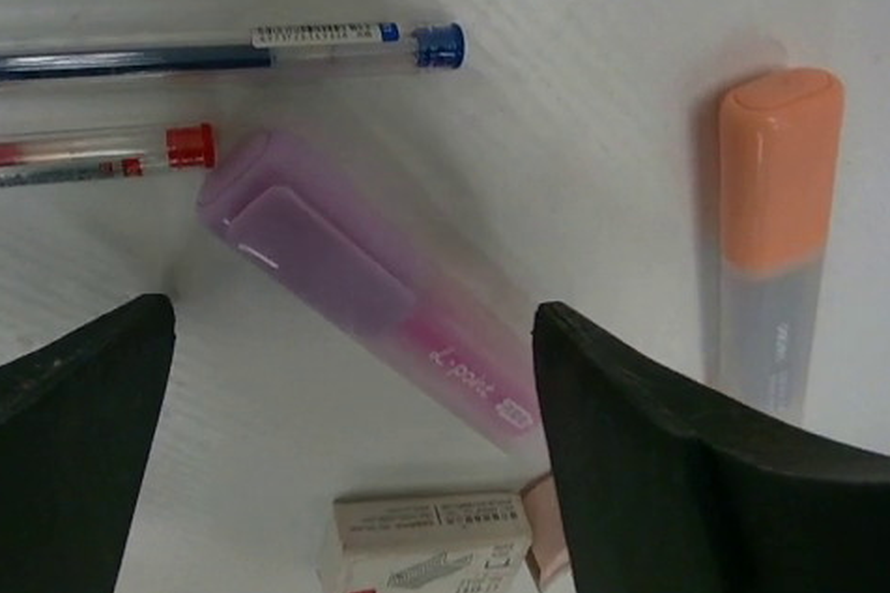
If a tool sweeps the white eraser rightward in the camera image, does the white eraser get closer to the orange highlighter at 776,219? yes
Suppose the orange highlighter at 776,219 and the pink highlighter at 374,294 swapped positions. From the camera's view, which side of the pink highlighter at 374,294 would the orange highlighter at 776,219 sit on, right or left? left
